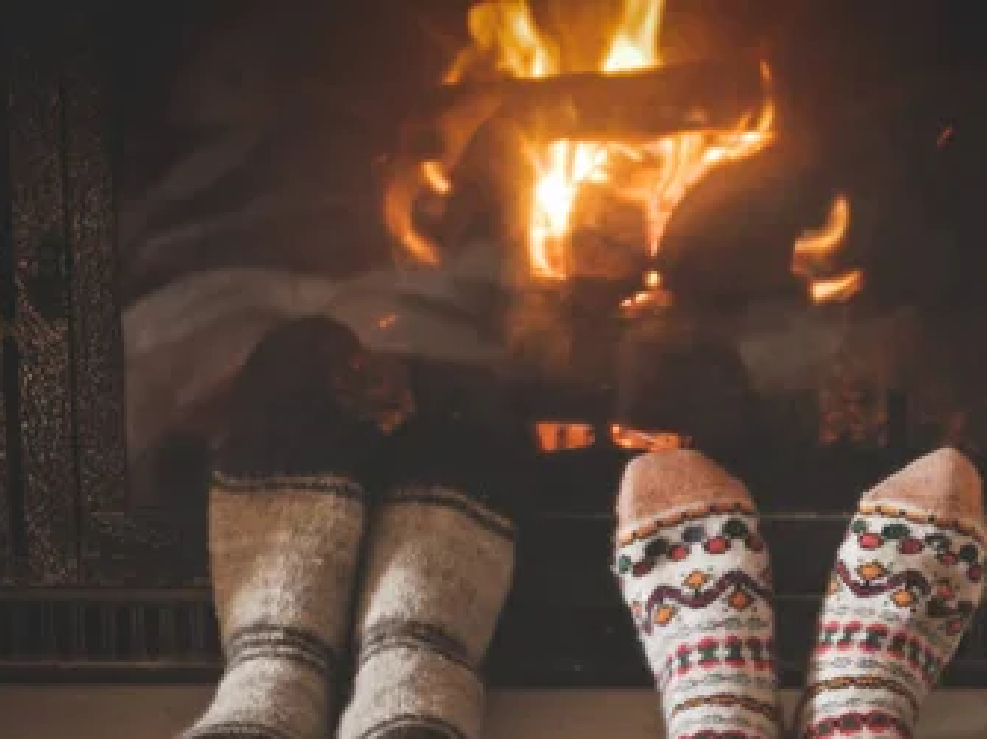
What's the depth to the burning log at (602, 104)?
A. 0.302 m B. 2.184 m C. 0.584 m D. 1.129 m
B.
